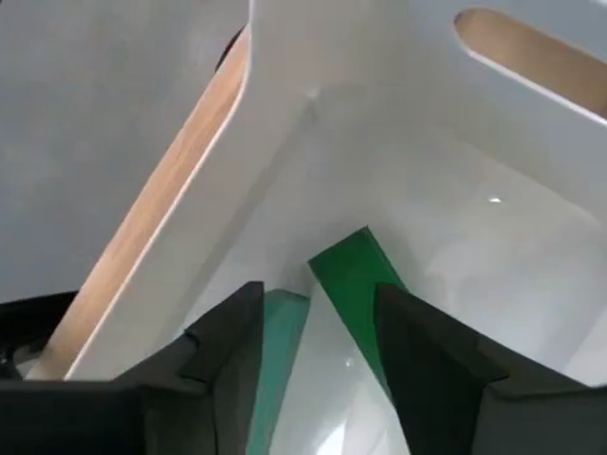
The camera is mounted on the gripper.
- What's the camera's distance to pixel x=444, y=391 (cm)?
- 7.2cm.
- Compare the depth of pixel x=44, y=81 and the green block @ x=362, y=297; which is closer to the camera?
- The green block @ x=362, y=297.
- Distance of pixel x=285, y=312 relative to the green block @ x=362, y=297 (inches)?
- 1.1in.
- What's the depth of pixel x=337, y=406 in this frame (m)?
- 0.150m.
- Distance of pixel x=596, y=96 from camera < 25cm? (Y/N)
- Y.
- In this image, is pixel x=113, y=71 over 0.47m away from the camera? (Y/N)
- Y.
